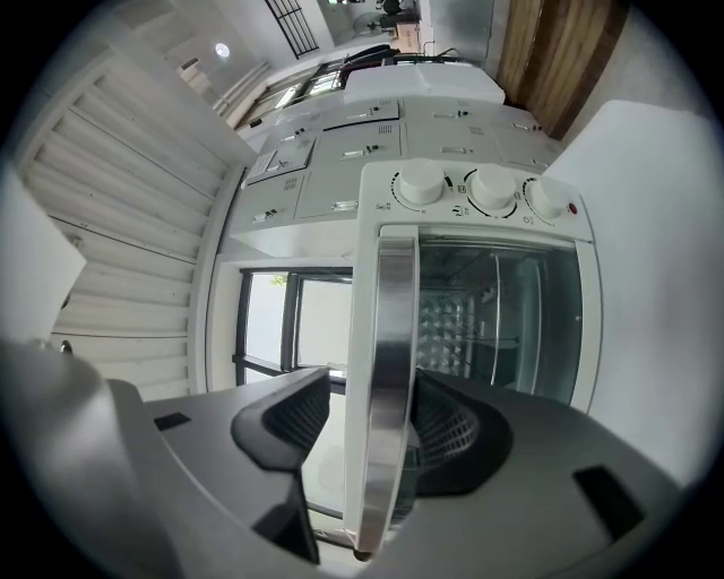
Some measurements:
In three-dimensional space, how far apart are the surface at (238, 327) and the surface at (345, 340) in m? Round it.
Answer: 1.2
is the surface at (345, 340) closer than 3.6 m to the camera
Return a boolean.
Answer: true
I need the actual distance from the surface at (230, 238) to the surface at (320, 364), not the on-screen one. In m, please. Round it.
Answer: 1.5
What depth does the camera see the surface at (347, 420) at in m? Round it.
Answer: 0.1
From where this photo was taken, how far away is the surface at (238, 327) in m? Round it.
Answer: 1.5
